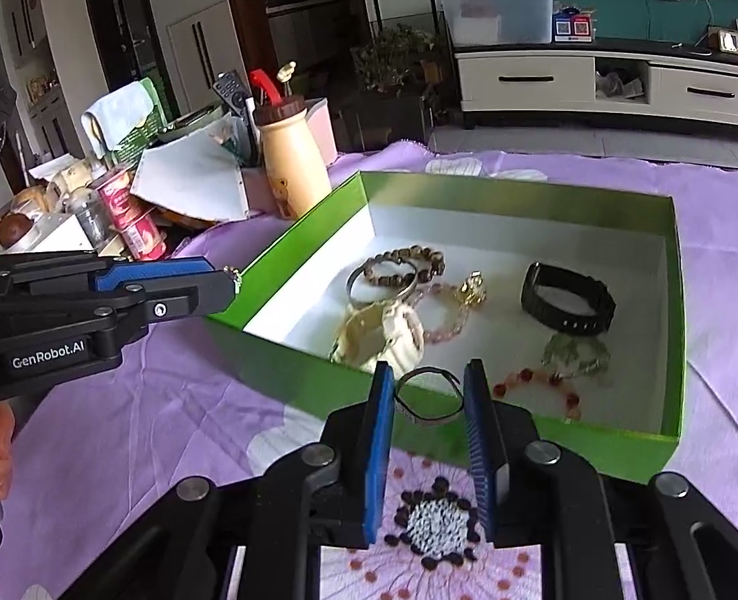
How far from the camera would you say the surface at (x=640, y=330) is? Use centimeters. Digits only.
24.8
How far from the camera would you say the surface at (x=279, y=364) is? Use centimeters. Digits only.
23.9
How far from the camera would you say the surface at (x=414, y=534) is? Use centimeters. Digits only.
19.8
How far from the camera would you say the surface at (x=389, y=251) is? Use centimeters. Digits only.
38.4
